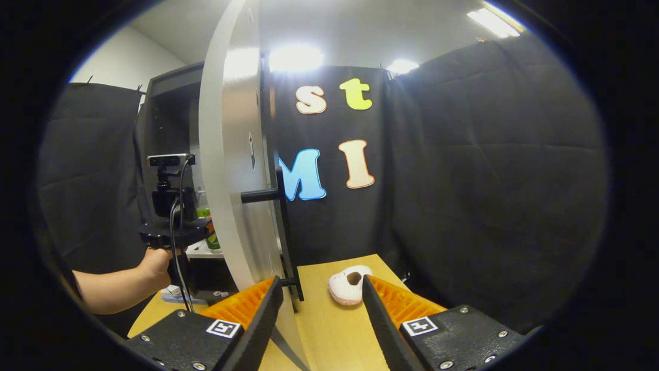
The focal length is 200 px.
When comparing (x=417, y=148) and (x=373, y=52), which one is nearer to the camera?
(x=417, y=148)

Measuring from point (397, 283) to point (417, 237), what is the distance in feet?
1.29

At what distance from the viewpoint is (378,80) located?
131.0 cm

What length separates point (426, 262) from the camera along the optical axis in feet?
2.82

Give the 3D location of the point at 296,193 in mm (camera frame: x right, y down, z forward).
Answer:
(-171, 48, 1003)

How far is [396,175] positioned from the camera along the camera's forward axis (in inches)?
44.76

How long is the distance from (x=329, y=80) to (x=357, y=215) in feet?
3.57

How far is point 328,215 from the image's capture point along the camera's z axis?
3.343 ft

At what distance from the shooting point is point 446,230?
795mm

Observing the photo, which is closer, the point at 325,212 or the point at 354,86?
the point at 325,212

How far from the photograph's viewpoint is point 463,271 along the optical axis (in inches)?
25.82

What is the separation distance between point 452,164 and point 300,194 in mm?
801

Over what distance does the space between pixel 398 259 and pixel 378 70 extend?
165.1cm

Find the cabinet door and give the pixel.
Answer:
[233, 170]

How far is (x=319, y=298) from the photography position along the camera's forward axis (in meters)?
0.58

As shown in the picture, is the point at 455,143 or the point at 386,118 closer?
the point at 455,143

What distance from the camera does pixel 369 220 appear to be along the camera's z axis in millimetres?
1070

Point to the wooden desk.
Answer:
[326, 343]

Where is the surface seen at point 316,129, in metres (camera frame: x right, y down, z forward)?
(-0.075, -0.384, 1.121)
